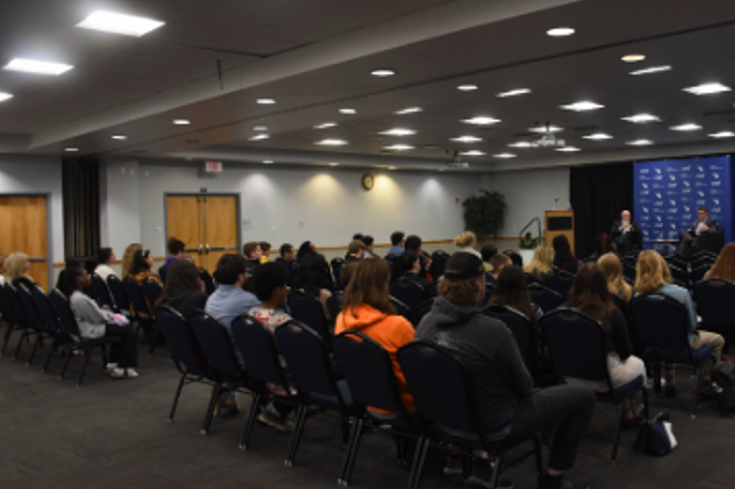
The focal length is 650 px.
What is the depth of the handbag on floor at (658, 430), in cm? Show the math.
Opposite edges: (662, 411), (662, 455)
Physical size ≈ 26.0 cm
Size in the image = 455 - 411 = 44 px
Distance = focal length × physical size / size in the image = 650 × 26.0 / 44 = 384.1 cm
